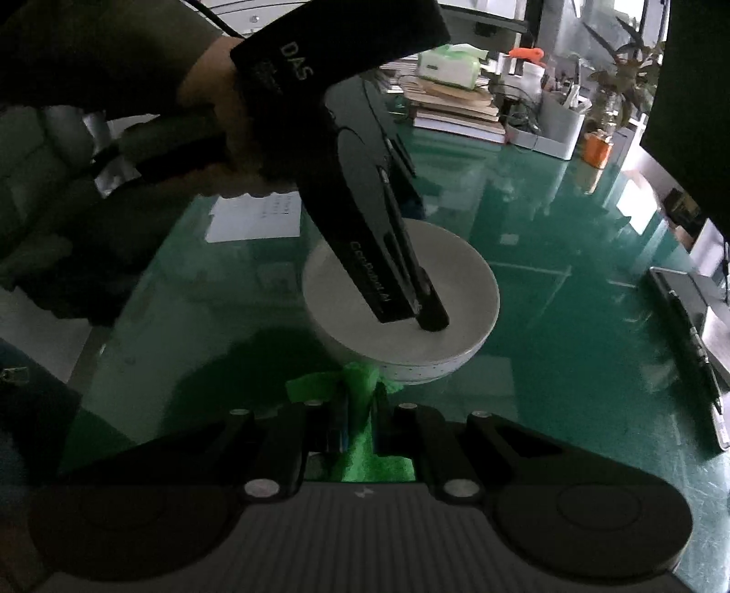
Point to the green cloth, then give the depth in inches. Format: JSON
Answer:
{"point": [356, 388], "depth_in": 4.7}
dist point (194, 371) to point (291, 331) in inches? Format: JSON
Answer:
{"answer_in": 2.8}
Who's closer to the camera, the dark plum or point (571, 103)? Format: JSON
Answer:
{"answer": null}
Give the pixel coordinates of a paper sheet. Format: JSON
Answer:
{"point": [256, 219]}
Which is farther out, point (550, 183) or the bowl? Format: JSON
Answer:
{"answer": "point (550, 183)"}
